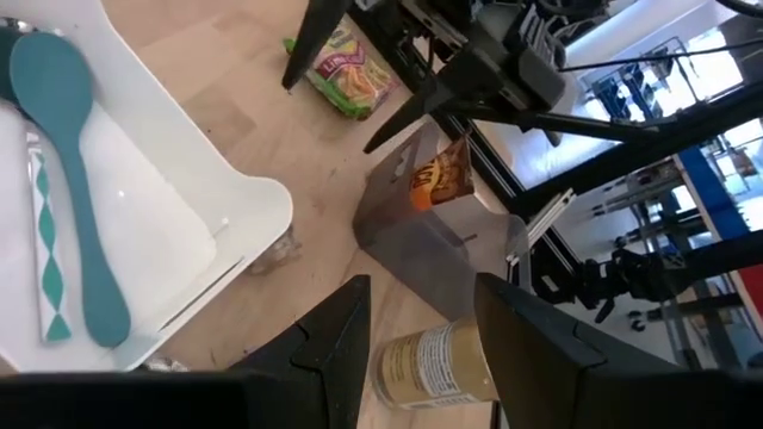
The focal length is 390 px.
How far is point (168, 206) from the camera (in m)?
0.25
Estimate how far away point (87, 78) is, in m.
0.23
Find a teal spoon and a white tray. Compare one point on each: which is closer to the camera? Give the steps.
Teal spoon: at (51, 84), depth ≈ 21.4 cm
White tray: at (192, 216), depth ≈ 25.9 cm
Comparison: 21.4 < 25.9
Closer: teal spoon
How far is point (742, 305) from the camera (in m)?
2.97
